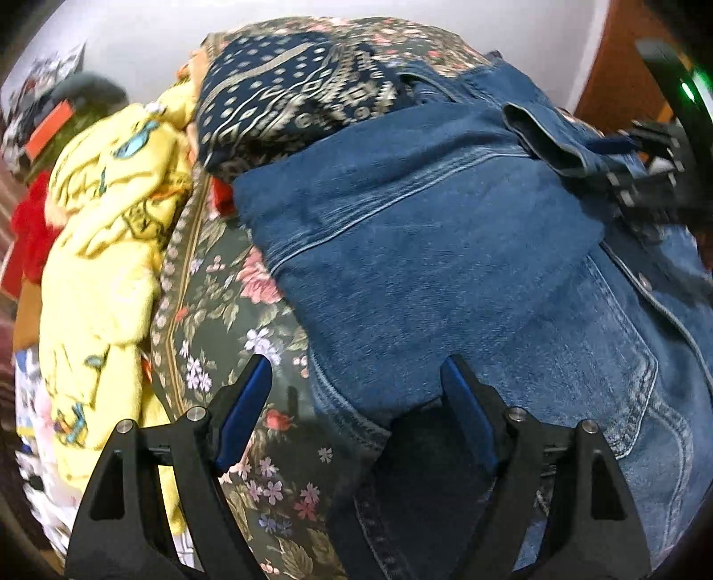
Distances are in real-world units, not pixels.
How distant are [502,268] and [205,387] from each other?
20.5 centimetres

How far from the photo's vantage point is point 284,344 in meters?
0.170

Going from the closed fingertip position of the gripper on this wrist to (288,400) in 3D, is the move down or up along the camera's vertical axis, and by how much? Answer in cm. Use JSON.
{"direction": "down", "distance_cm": 3.7}

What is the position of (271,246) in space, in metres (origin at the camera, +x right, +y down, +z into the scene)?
(-0.054, -0.026, 0.167)

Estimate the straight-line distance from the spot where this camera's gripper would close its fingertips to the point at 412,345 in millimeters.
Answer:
28

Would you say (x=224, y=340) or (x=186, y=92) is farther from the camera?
(x=186, y=92)

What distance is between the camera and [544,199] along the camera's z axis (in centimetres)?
14.7

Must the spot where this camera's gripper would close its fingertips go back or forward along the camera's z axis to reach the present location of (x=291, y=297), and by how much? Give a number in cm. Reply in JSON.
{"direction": "forward", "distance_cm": 2.5}

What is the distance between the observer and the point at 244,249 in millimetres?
228

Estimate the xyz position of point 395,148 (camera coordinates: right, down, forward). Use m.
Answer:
(0.028, -0.099, 0.177)

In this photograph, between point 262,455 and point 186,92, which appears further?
point 186,92

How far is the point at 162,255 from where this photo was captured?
224mm

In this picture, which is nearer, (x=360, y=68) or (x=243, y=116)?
(x=243, y=116)

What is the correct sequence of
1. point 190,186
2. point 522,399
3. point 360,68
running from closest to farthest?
1. point 522,399
2. point 360,68
3. point 190,186

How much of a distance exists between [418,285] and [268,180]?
129mm

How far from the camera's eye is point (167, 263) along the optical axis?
22.1cm

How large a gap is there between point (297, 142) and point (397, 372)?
18.6 centimetres

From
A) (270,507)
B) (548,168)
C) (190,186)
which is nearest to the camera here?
(270,507)

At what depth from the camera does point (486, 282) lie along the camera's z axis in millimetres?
126

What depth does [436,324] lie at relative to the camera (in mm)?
124

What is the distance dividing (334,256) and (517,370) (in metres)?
0.114

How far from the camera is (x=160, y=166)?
23.3 centimetres

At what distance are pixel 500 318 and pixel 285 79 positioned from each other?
0.277 metres

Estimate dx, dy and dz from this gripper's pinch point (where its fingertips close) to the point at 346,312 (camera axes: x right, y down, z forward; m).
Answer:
(-0.005, -0.022, 0.009)

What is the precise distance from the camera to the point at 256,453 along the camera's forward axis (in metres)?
0.145

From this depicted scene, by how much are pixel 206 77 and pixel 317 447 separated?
374mm

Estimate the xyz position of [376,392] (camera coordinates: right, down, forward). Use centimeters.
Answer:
(0.9, 4.7, 11.6)
